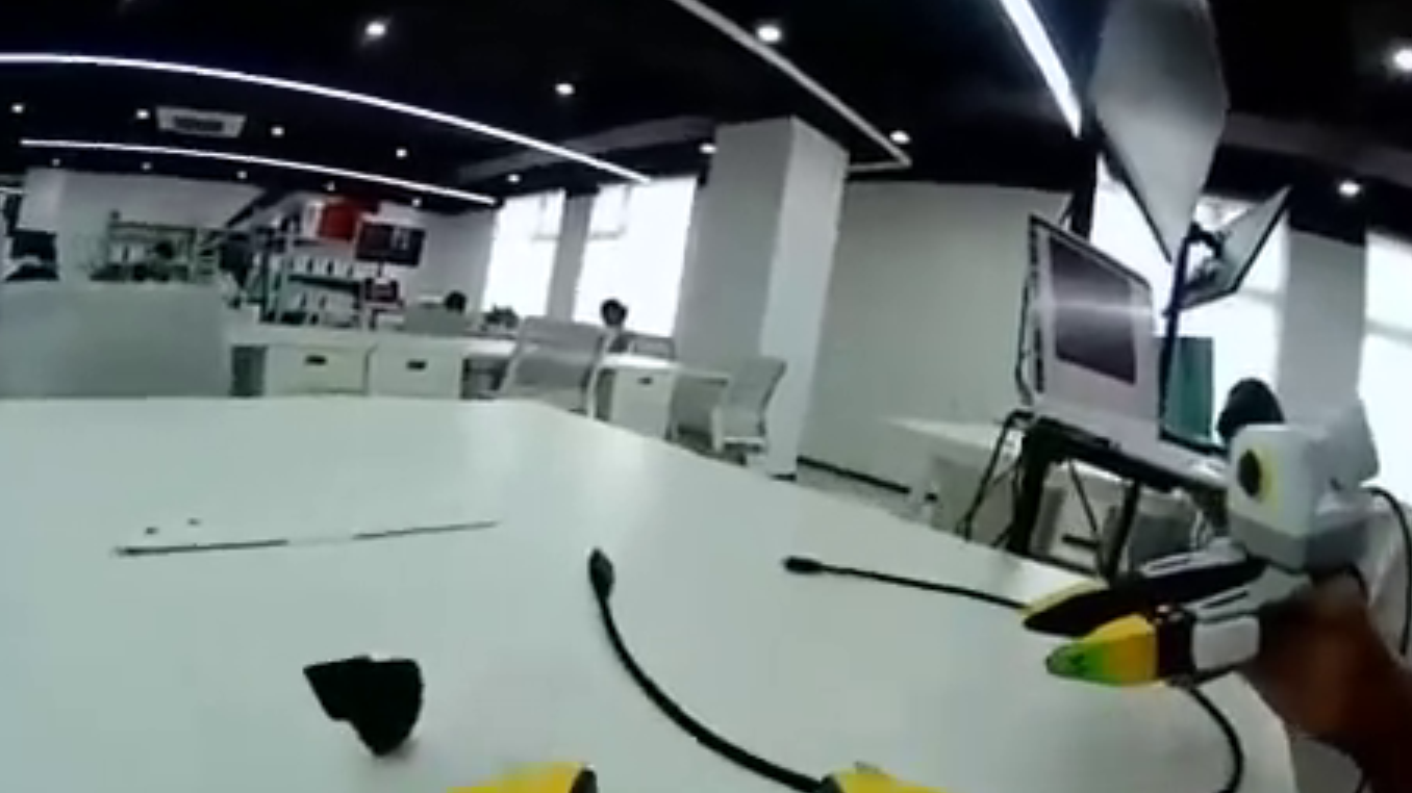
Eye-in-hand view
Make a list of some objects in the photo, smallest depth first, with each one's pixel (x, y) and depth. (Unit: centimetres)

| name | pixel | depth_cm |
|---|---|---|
| small black object | [382, 700] | 20.9 |
| computer monitor | [1088, 316] | 69.7 |
| office chair | [560, 373] | 278.5 |
| office chair | [732, 426] | 382.1 |
| computer monitor | [379, 241] | 486.6 |

